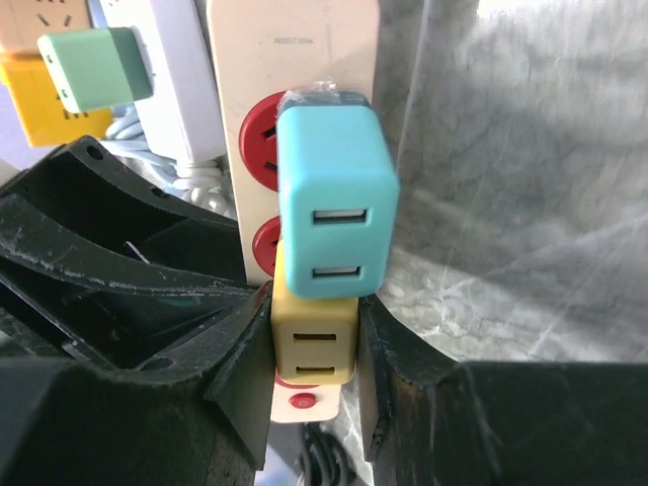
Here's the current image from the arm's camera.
Give your best guess for how wide the green plug at pixel (96, 66) is. Report lengths in centimetres.
5.0
Could you estimate how far the green plug at pixel (96, 66) is from the camera (centimetres)?
22.2
Tell me the distance from the camera to the yellow plug at pixel (314, 338). Report lengths in centimetres.
12.0
What distance is the light blue plug at pixel (334, 203) from the camera at (centimetres)?
8.6
